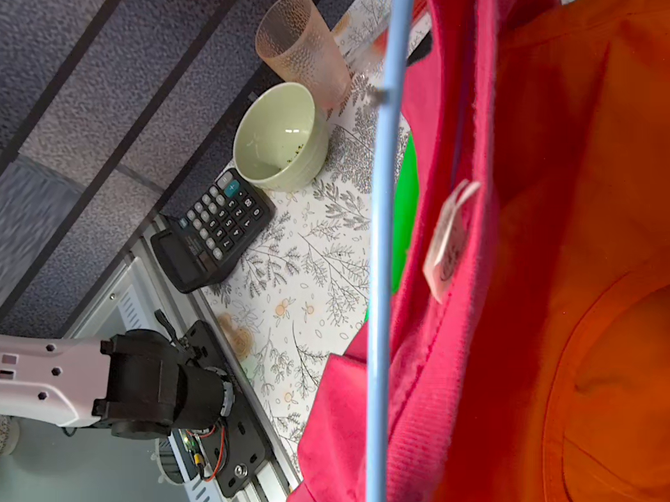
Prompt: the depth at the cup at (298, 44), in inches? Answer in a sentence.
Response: From where the picture was taken, the cup at (298, 44) is about 17.4 inches away.

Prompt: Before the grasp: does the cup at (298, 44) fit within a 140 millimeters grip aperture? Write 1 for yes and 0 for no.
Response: 1

